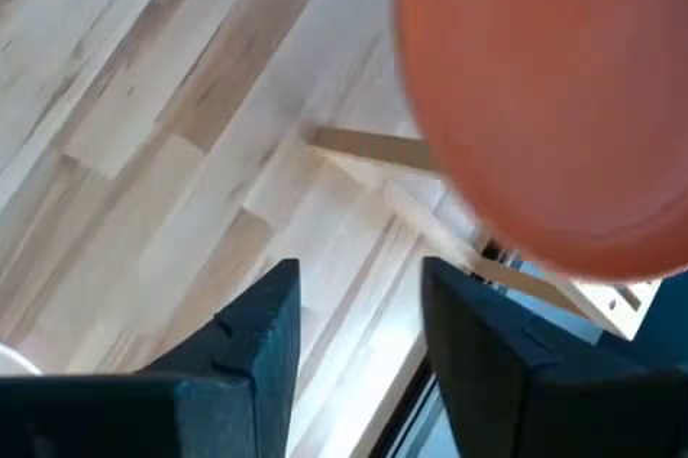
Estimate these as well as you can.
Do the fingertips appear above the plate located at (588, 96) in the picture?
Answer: no
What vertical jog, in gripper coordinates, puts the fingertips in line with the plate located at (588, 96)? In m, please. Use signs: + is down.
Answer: -0.029
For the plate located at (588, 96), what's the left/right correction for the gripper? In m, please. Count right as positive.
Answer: 0.092
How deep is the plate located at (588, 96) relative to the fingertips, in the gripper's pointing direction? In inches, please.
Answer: 3.4
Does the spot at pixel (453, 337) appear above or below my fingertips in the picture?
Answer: below
